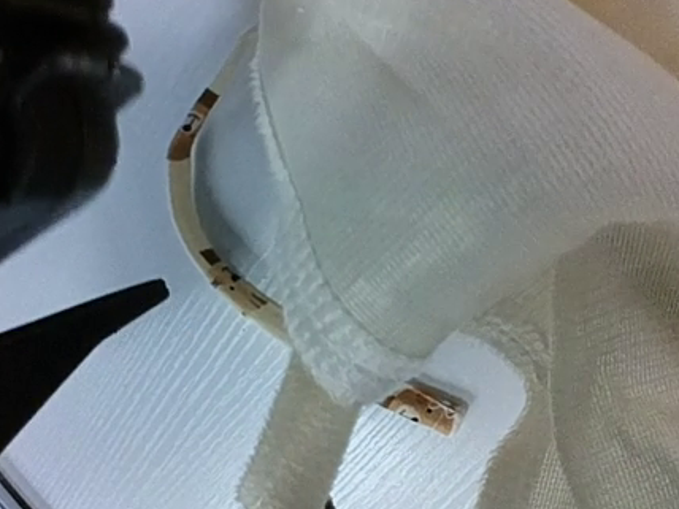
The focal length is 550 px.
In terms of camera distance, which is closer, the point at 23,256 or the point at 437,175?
the point at 437,175

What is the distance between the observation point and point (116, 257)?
20.5 cm

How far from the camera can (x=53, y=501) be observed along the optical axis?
0.712ft

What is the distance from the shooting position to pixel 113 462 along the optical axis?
20.9cm

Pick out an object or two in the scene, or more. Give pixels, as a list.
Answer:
- cream fabric strip (299,462)

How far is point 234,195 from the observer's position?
0.638 ft

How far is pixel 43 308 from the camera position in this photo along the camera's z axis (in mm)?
214

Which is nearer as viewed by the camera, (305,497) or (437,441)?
(305,497)

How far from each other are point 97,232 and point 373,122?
17.3cm

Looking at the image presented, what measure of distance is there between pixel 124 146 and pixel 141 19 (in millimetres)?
54

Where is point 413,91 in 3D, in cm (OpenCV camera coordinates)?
(0.9, -2.0, 6.5)

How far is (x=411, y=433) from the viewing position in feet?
0.603

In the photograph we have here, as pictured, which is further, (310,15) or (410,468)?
(410,468)

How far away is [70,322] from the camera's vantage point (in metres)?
0.114

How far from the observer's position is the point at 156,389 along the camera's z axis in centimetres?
20.3

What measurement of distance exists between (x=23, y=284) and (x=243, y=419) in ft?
0.386

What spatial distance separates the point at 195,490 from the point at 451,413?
106 millimetres

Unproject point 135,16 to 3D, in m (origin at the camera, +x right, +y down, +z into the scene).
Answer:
(-0.084, -0.099, 0.202)
